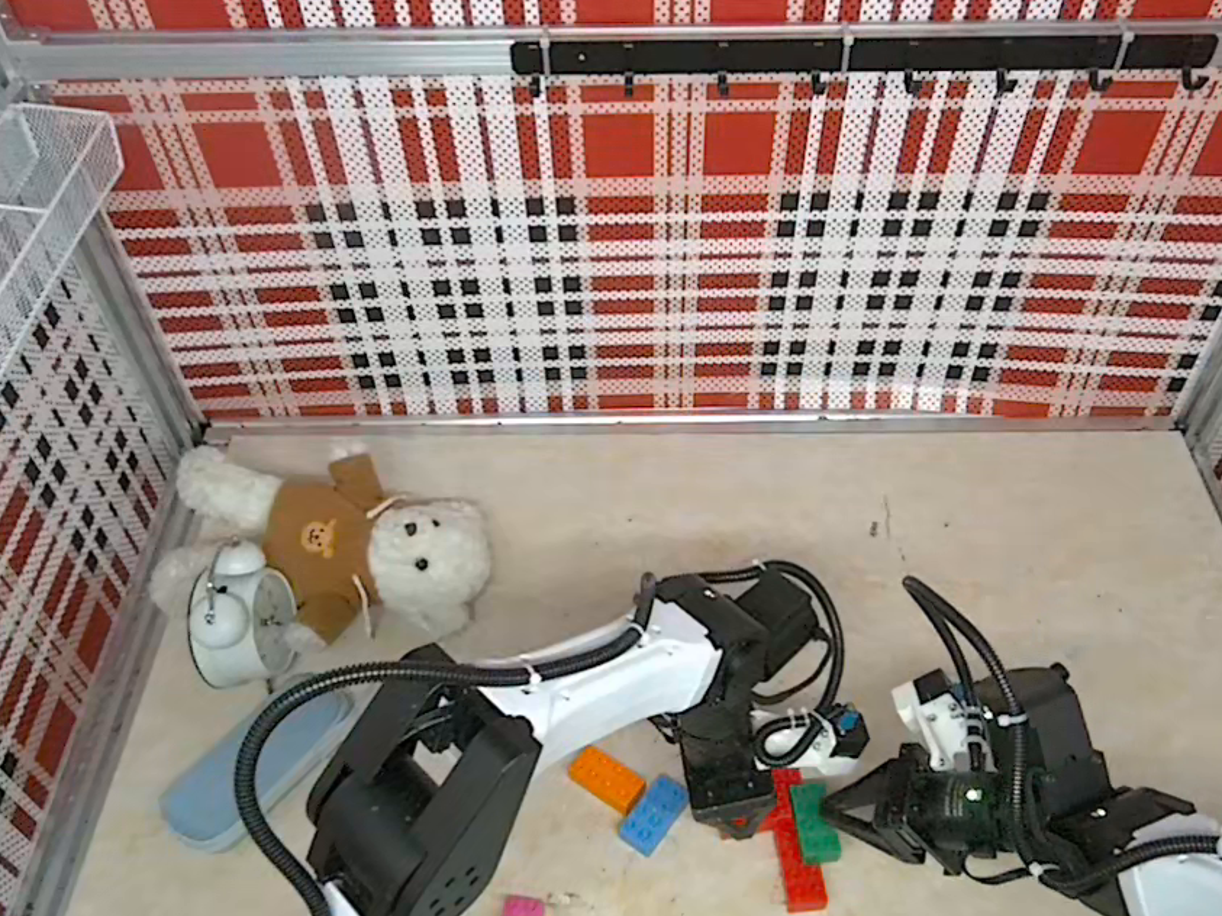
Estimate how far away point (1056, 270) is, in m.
1.131
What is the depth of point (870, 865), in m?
0.900
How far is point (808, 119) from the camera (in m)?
0.993
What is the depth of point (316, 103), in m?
0.969
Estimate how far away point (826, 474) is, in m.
1.195
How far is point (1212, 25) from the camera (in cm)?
90.2
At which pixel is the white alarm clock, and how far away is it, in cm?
(242, 625), 93.1 cm
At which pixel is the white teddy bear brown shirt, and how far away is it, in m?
(355, 554), 1.021 m
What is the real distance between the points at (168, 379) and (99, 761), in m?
0.439
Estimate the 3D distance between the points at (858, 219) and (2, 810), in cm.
97.3
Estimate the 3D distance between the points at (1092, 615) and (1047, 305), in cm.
34.4
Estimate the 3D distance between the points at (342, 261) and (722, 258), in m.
0.400
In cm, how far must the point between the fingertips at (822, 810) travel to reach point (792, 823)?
4.7
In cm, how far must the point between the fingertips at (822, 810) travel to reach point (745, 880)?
9.7
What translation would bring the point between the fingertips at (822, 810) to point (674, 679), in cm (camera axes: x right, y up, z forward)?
-12.4, 13.5, -20.1
